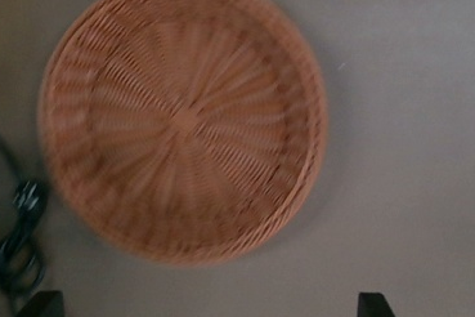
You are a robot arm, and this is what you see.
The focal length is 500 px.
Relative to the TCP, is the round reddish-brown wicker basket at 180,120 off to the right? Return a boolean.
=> False
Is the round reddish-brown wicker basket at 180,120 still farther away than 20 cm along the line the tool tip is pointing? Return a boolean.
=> True
